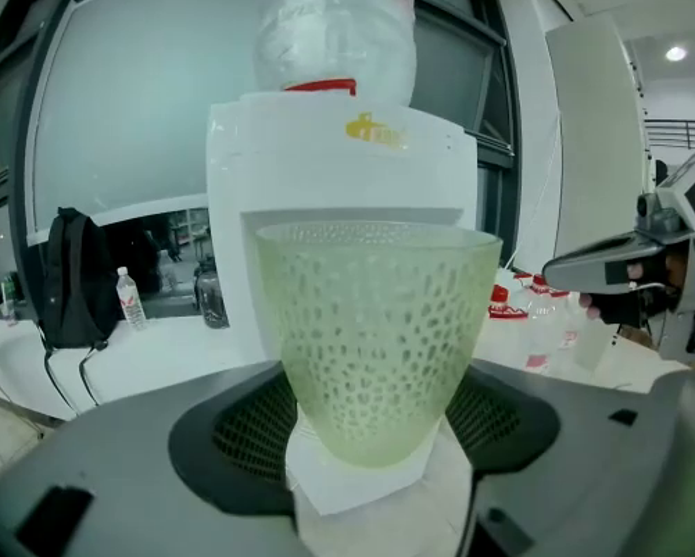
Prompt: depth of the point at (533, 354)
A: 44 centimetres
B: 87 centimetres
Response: A: 44 centimetres

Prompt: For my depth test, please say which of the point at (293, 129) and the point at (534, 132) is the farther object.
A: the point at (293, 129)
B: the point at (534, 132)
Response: B: the point at (534, 132)

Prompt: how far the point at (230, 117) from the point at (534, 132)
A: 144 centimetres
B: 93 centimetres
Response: A: 144 centimetres

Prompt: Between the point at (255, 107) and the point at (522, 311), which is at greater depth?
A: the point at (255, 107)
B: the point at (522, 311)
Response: B: the point at (522, 311)

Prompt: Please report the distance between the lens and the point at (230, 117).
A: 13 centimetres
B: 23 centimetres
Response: A: 13 centimetres

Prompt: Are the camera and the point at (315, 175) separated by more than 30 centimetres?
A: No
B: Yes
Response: A: No

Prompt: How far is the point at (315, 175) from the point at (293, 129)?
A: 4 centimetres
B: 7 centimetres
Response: A: 4 centimetres

